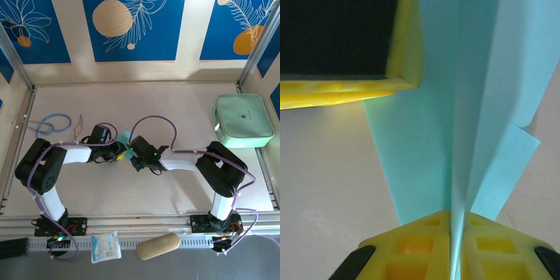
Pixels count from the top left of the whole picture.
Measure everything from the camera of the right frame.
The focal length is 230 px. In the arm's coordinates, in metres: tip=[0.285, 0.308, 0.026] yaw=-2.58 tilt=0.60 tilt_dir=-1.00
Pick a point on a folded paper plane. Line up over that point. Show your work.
Folded paper plane: pixel (430, 151)
Where the gripper would land: (455, 215)
Offset right in the image ~ -0.012 m
Offset up in the image ~ 0.030 m
Image right, in the arm's axes = (cos(yaw), sin(yaw)) = (cos(-2.58), sin(-2.58)) = (-0.846, -0.533)
Image up, in the arm's axes = (-sin(yaw), cos(yaw)) = (0.533, -0.846)
Move = offset right * image right + offset up * image up = -0.012 * (-0.846, -0.533) + 0.030 * (0.533, -0.846) = (0.026, -0.019) m
Target = tip + move = (0.285, 0.308) + (0.026, -0.019) = (0.311, 0.289) m
Length of the move = sqrt(0.026**2 + (-0.019)**2) = 0.032 m
Lined up before moving (within 0.02 m)? 0.032 >= 0.02, so no
